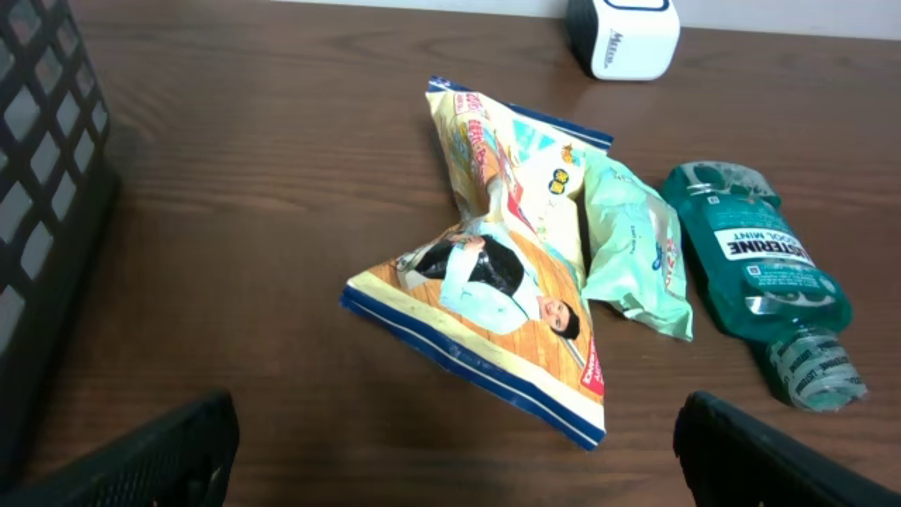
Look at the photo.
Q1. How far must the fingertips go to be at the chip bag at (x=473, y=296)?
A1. That's about 103mm.

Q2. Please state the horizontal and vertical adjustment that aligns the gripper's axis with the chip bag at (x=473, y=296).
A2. Move 9mm right and 31mm down.

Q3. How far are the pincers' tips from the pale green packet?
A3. The pale green packet is 181mm away.

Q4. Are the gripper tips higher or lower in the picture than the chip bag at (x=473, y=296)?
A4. In the picture, the gripper tips appear lower than the chip bag at (x=473, y=296).

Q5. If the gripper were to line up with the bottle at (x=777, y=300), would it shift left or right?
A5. Pretty sure it's right.

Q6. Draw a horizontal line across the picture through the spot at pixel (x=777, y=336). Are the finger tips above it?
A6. No.

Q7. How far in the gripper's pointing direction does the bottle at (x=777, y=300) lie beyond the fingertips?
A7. The bottle at (x=777, y=300): 139mm.

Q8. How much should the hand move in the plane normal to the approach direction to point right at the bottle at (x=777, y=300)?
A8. It's 176mm right and 59mm down.

